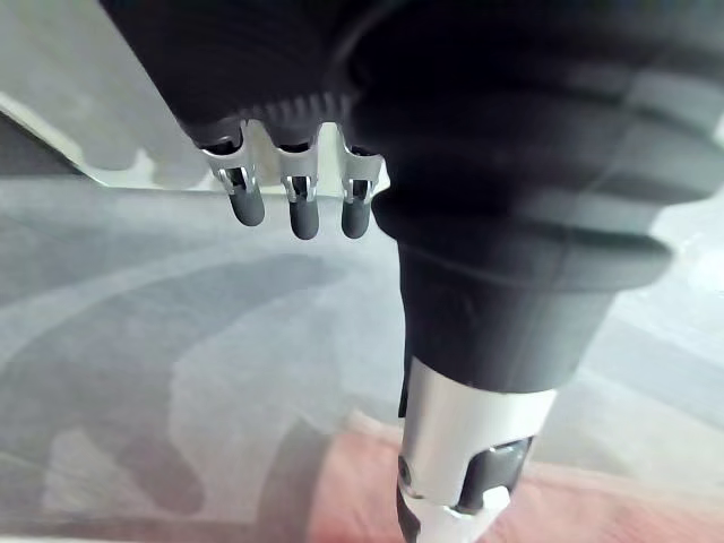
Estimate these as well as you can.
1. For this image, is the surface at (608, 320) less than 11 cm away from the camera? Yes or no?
no
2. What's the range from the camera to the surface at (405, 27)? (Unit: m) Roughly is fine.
Roughly 0.04 m.
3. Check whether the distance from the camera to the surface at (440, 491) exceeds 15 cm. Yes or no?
no
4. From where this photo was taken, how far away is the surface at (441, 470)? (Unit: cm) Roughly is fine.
The camera is 7 cm from the surface at (441, 470).
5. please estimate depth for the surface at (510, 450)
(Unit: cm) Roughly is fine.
That's 6 cm.
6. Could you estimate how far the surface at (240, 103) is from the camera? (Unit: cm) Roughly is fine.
It's about 7 cm away.
